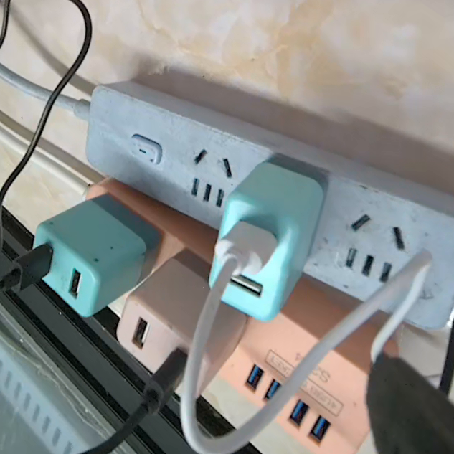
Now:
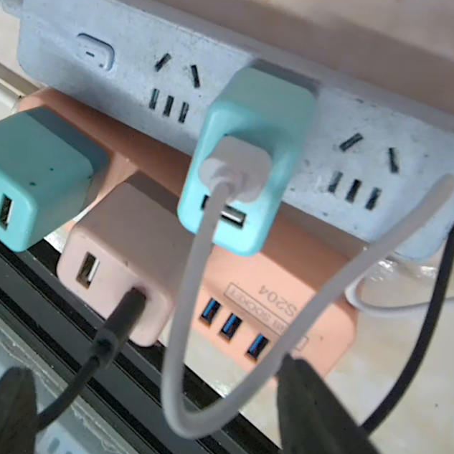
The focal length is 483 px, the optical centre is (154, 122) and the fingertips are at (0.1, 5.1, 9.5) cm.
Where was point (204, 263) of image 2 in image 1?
[241, 329]
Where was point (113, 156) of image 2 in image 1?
[164, 236]
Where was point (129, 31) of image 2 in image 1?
[173, 132]
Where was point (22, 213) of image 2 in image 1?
[89, 284]
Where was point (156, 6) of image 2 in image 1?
[195, 111]
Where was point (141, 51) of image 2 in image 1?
[183, 148]
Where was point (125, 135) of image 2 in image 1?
[173, 217]
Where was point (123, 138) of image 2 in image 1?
[171, 220]
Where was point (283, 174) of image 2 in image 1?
[289, 252]
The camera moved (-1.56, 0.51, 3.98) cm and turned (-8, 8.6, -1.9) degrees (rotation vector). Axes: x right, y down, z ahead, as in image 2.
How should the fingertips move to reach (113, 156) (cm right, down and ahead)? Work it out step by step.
Match in image 1: (164, 236)
Lens distortion: small
With the camera's turn undone = (164, 236) rotated by (8, -8.6, 1.9) degrees = (89, 166)
Shift in x = 89 - 113 = -24 px
Pixels from centre = 89 - 154 = -65 px
Depth = (focal length * move right - pixels from centre * move ahead) / shift = (483 * (-1.56) - (-65) * 3.98) / (-24) = (-753.48 - (-258.7)) / (-24) = -494.78 / (-24) = 20.6 cm
Right of the camera ≈ -1.8 cm
Down from the camera ≈ 1.3 cm
From the fingertips = (right, down, depth) - fingertips = (-1.8, 1.3, 20.6) - (0.1, 5.1, 9.5) = (-1.9, -3.8, 11.1) cm
Is that point where the fingertips would close? no
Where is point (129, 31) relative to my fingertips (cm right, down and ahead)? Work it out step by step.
Match in image 1: (173, 132)
Lens distortion: small, but non-square pixels can throw off triangulation
Depth ≈ 18.5 cm
Right of the camera ≈ -1.0 cm
Down from the camera ≈ -3.2 cm
From the fingertips = (right, down, depth) - fingertips = (-1.0, -3.2, 18.5) - (0.1, 5.1, 9.5) = (-1.1, -8.3, 9.0) cm
Is that point where the fingertips would close? no
